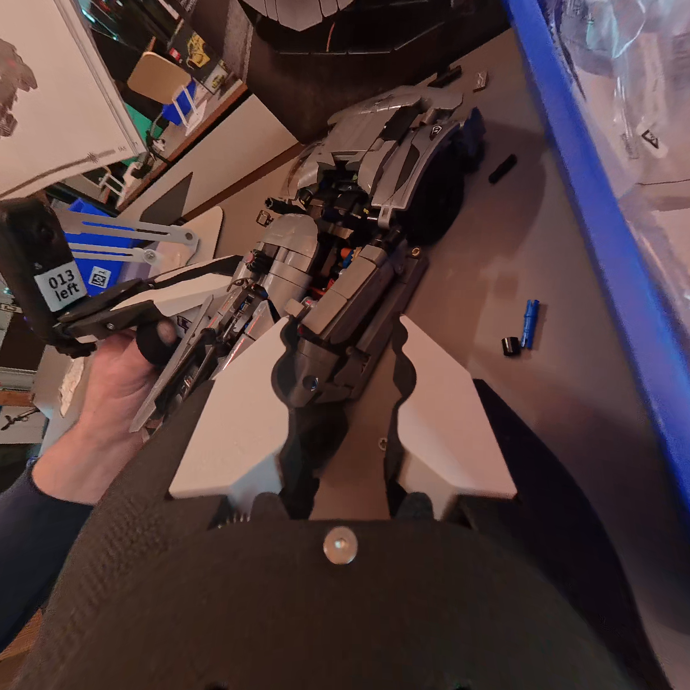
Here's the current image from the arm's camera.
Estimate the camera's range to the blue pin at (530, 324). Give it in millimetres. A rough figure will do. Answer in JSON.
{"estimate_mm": 140}
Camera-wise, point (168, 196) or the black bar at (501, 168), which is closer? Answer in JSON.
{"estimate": "black bar at (501, 168)"}
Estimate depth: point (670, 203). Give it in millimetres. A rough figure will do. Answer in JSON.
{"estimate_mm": 95}
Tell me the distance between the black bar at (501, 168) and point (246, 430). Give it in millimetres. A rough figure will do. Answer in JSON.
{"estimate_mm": 193}
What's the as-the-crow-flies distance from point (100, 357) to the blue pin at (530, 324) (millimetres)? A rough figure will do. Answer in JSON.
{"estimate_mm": 309}
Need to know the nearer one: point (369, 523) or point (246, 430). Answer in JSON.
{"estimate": "point (369, 523)"}
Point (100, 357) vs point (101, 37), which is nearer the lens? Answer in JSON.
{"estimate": "point (100, 357)"}
